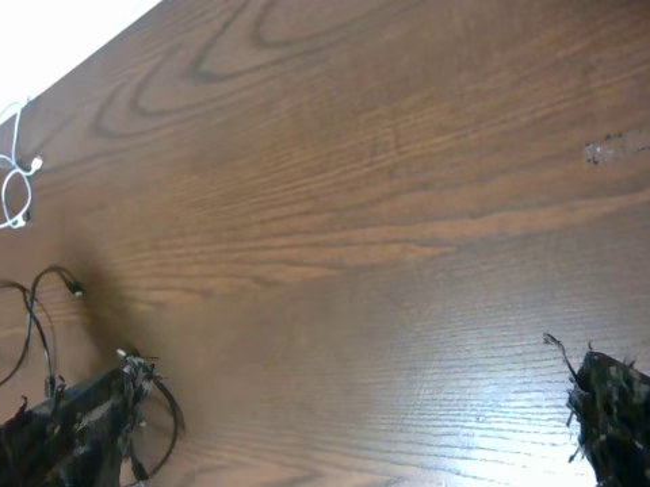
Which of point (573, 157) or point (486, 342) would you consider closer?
point (573, 157)

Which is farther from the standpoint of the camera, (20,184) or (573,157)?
(20,184)

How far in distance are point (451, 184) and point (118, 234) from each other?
1.425ft

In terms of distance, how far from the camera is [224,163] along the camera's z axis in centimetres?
46.4

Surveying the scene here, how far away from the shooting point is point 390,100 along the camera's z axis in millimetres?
357

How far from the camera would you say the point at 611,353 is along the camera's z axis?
10.86 inches

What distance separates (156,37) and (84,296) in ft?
1.18

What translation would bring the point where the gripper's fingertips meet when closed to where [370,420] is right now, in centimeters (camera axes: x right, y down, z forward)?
(3.6, 11.7, 28.1)

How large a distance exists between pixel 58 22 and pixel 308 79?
0.34 metres

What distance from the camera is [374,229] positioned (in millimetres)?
368

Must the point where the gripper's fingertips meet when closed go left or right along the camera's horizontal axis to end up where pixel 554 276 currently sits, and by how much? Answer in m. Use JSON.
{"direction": "right", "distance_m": 0.153}

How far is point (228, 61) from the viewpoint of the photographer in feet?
1.50

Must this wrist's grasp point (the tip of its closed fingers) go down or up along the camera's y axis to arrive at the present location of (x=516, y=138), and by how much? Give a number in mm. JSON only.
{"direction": "up", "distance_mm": 109}

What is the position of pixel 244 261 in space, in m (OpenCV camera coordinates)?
(-0.081, 0.018, 0.451)

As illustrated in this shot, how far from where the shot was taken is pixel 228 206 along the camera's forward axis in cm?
46.2

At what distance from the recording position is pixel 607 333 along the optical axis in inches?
10.90

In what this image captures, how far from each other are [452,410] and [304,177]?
0.771 ft

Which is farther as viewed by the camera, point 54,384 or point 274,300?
point 54,384

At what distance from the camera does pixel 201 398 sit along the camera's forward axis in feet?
1.62

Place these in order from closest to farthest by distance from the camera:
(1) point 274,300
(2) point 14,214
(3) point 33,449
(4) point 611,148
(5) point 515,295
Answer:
(3) point 33,449 → (4) point 611,148 → (5) point 515,295 → (1) point 274,300 → (2) point 14,214

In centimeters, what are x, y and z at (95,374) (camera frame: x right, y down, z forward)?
(-31.2, 17.8, 60.9)

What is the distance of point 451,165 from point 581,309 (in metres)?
0.14

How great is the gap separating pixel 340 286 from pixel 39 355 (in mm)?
563

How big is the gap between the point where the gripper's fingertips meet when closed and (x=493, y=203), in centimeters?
25.7

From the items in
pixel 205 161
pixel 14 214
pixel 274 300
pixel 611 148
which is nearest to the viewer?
pixel 611 148

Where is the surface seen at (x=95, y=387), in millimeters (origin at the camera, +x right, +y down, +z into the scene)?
(-43, 27, 85)

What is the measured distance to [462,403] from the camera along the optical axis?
331 millimetres
